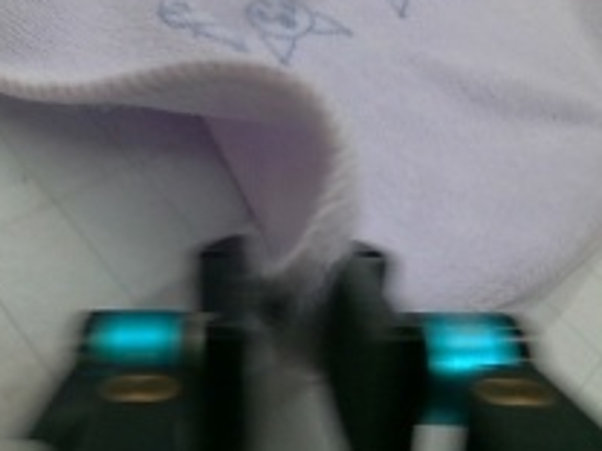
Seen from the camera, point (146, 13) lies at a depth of 125 mm.
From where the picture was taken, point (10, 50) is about 112 mm away.
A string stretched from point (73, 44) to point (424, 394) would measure 87 mm.
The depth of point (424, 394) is 77 mm.
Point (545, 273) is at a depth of 142 mm.
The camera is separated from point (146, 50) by 118 mm.
